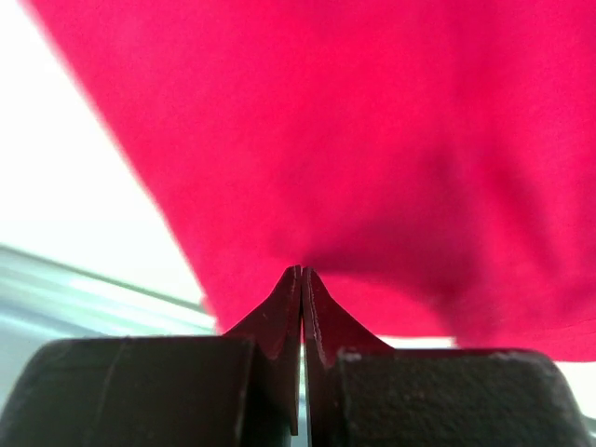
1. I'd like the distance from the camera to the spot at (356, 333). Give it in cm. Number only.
8.1
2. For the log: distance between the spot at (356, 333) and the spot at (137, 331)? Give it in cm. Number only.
21.4
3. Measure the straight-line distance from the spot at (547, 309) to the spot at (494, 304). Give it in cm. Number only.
1.9
